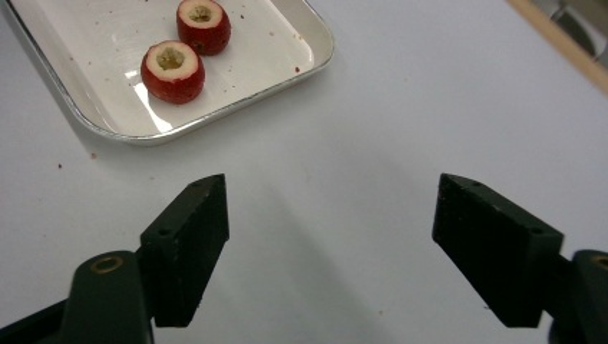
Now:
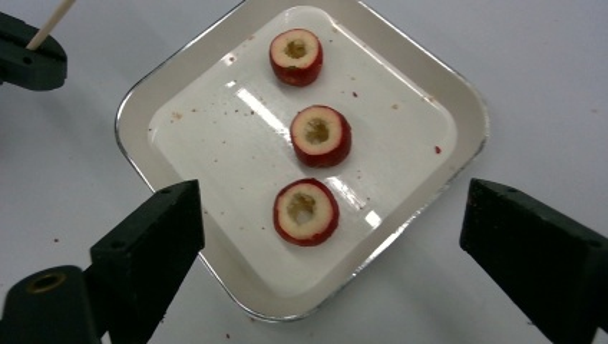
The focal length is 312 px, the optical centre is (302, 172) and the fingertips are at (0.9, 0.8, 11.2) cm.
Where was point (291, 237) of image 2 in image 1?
[154, 76]
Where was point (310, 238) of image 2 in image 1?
[171, 81]
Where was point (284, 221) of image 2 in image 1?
[151, 63]
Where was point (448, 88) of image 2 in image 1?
[311, 27]
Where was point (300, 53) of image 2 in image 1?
out of view
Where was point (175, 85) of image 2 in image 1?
out of view
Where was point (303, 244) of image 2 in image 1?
[165, 95]
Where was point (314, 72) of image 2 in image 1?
out of view
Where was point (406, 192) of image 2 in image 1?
[264, 87]
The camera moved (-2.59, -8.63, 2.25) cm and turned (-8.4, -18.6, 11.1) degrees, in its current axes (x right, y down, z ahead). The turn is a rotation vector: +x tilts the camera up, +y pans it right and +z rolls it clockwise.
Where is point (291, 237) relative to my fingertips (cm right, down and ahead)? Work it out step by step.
In image 1: (154, 76)
Lens distortion: small
With the camera's turn undone = (154, 76) rotated by (8.4, 18.6, -11.1) degrees = (242, 56)
Shift in y = 56 − 237 = -181 px
Pixels from centre = 56 − 172 = -116 px
Depth = (focal length × move down − pixels from centre × move ahead) / shift = (312 × (-8.63) − (-116) × 2.25) / (-181) = (-2692.56 − (-261)) / (-181) = -2431.56 / (-181) = 13.4 cm
Right of the camera = (x − centre x) × depth / focal length = (291 − 302) × 13.4 / 312 = -0.5 cm
Down from the camera = (y − centre y) × depth / focal length = (237 − 172) × 13.4 / 312 = 2.8 cm
From the fingertips = (right, down, depth) − fingertips = (-0.5, 2.8, 13.4) − (0.9, 0.8, 11.2) = (-1.4, 2.0, 2.2) cm
Between the fingers? no
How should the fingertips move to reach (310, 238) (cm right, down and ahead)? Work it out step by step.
In image 1: (171, 81)
Lens distortion: small
With the camera's turn undone = (171, 81) rotated by (8.4, 18.6, -11.1) degrees = (257, 56)
Shift in y = 56 − 238 = -182 px
Pixels from centre = 56 − 172 = -116 px
Depth = (focal length × move down − pixels from centre × move ahead) / shift = (312 × (-8.63) − (-116) × 2.25) / (-182) = (-2692.56 − (-261)) / (-182) = -2431.56 / (-182) = 13.4 cm
Right of the camera = (x − centre x) × depth / focal length = (310 − 302) × 13.4 / 312 = 0.3 cm
Down from the camera = (y − centre y) × depth / focal length = (238 − 172) × 13.4 / 312 = 2.8 cm
From the fingertips = (right, down, depth) − fingertips = (0.3, 2.8, 13.4) − (0.9, 0.8, 11.2) = (-0.6, 2.0, 2.2) cm
Between the fingers? no
